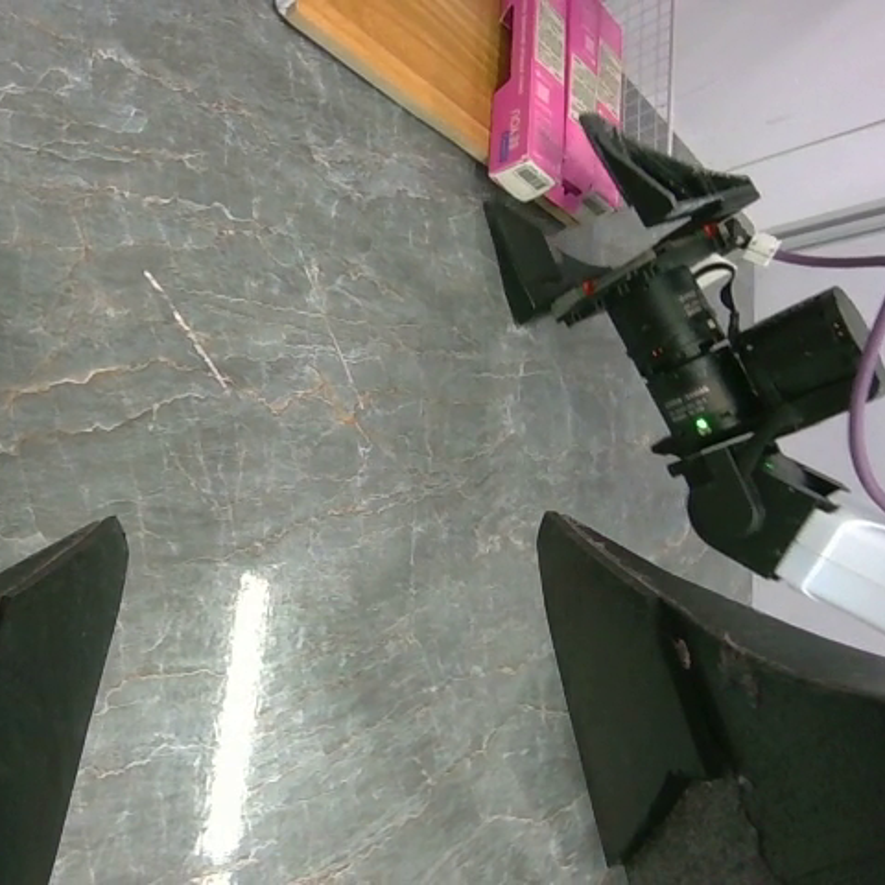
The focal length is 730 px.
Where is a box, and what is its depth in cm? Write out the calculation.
Location: (531, 96)
Opposite edges: (495, 97), (563, 101)
Size in the image = √((563 − 495)² + (101 − 97)²) = 68 px
Actual size ≈ 4.6 cm
Depth = focal length × actual size / size in the image = 730 × 4.6 / 68 = 49.4 cm
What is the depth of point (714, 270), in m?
0.478
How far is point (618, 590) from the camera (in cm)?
10.7
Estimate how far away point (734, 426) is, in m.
0.433
